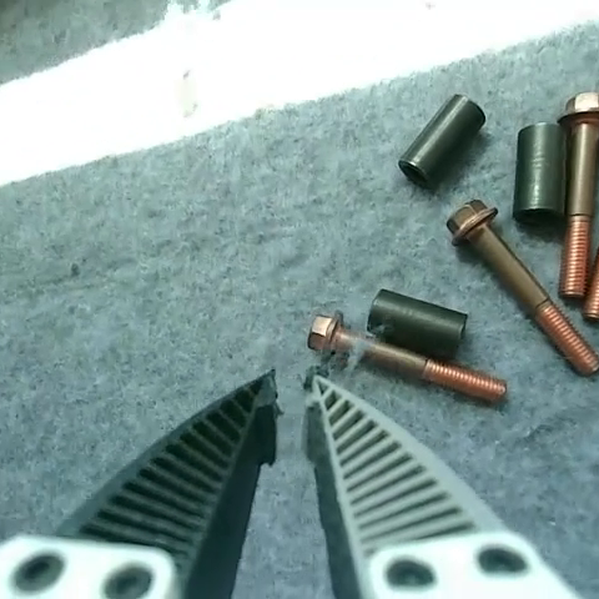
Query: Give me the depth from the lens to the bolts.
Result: 0.211 m.
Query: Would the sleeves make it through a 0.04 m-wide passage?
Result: Yes.
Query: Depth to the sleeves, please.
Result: 0.218 m.
